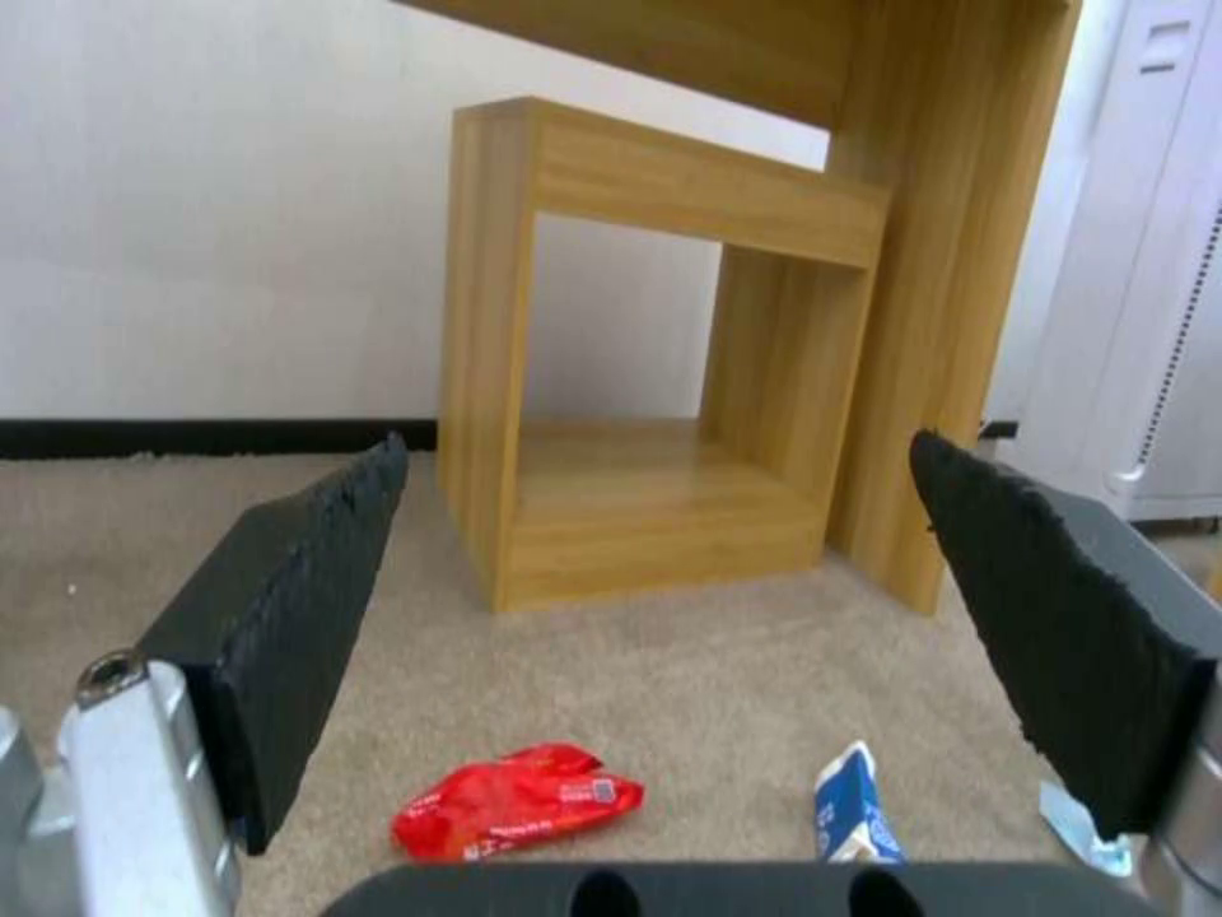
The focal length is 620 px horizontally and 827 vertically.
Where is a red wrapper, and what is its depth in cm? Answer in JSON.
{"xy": [536, 794], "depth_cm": 52.2}
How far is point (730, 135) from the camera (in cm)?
130.3
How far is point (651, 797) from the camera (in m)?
0.58
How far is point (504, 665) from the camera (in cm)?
70.3
